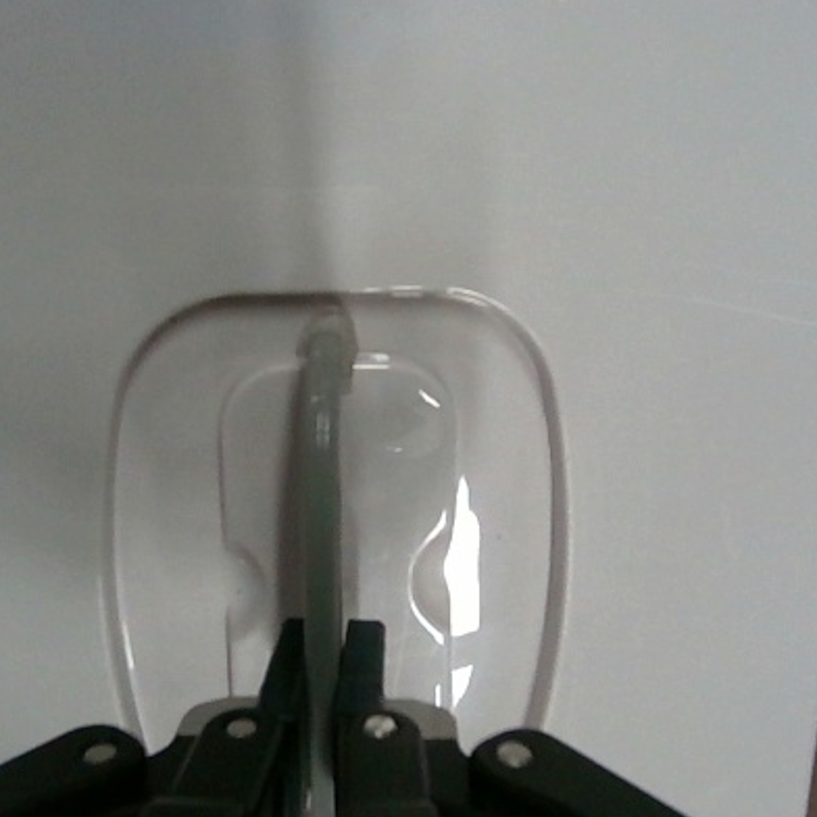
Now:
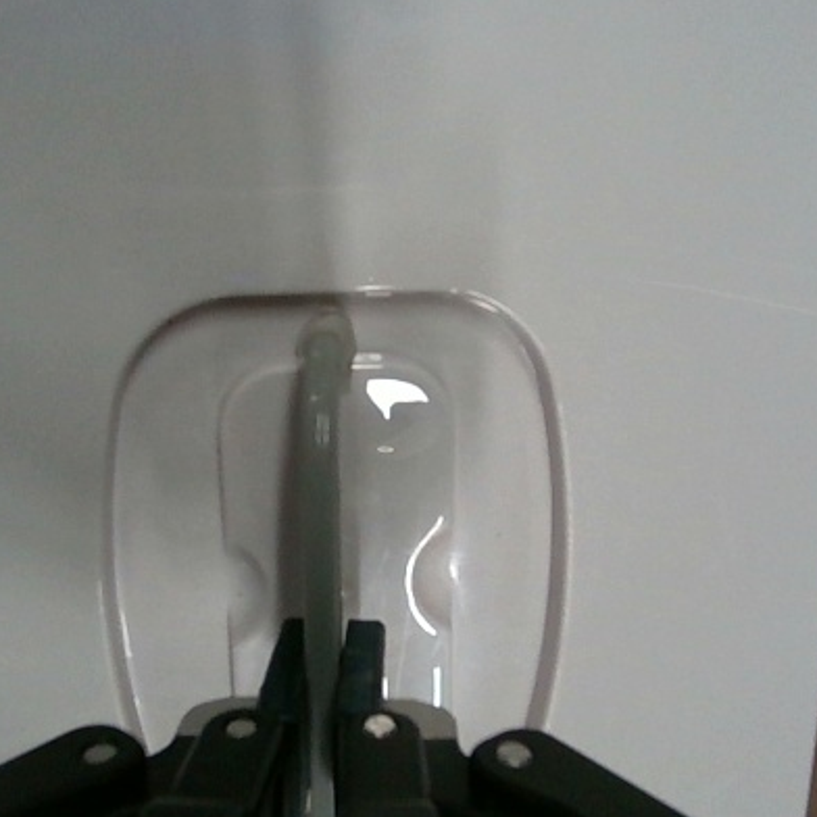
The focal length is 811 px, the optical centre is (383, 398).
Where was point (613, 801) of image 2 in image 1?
on the gripper
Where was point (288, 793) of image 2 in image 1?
on the gripper
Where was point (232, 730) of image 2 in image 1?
on the gripper
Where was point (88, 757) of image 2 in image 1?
on the gripper
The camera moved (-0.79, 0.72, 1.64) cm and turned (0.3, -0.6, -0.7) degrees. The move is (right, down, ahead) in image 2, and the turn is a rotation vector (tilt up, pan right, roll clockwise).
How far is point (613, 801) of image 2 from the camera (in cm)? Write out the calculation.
Same point in image 1: it moves with the camera, so can't triangulate
Estimated depth ≈ 10.0 cm
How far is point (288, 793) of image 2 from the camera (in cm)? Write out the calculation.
Same point in image 1: it moves with the camera, so can't triangulate
Estimated depth ≈ 12.6 cm
